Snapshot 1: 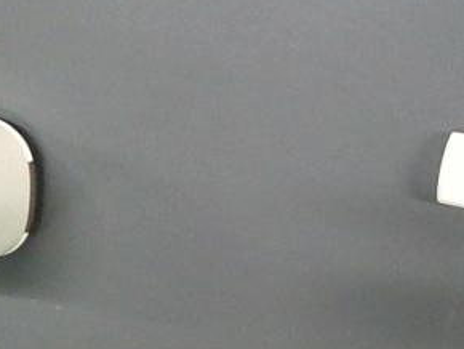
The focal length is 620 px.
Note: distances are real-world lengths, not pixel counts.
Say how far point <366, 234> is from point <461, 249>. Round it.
About 9 cm, straight-line.
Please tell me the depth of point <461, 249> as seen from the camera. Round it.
That's 54 cm.
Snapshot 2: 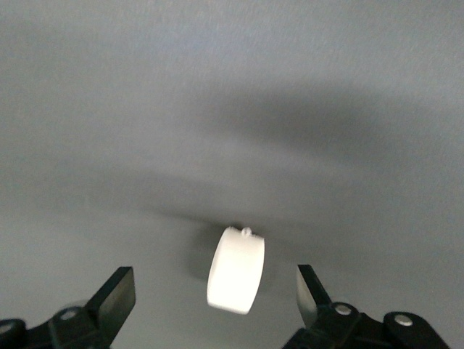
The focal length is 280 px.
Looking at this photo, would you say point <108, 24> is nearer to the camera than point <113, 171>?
yes
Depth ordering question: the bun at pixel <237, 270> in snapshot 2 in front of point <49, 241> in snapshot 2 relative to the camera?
yes
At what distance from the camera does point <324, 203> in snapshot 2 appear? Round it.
About 21 cm.
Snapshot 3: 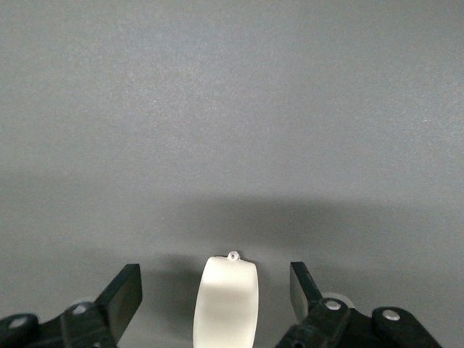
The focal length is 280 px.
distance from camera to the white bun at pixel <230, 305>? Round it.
That's 16 cm.
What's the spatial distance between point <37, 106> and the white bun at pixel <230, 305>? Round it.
They're about 18 cm apart.
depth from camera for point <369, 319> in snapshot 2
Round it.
Roughly 11 cm.
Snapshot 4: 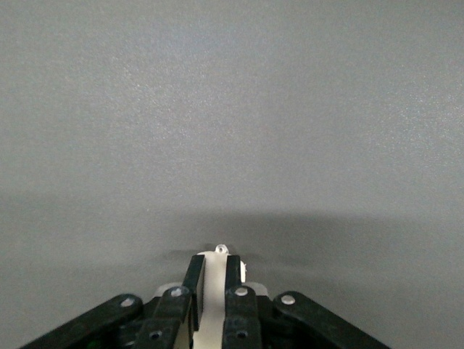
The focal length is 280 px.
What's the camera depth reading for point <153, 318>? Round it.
About 10 cm from the camera.
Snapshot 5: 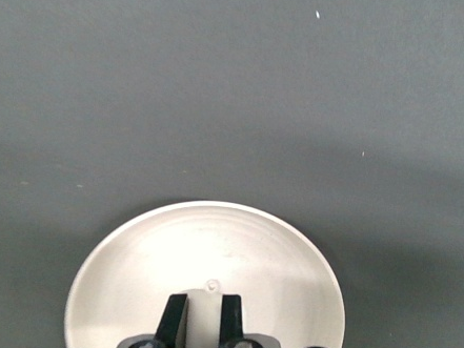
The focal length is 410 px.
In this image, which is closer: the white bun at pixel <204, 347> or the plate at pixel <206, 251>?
The white bun is closest.
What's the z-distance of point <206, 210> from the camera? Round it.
Somewhere near 28 cm.
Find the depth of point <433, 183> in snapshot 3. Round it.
19 cm or so.
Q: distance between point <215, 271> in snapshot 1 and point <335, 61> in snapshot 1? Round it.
Roughly 23 cm in a straight line.
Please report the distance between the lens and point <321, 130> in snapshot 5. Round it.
Roughly 29 cm.
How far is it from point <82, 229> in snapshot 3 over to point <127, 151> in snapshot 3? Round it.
About 6 cm.
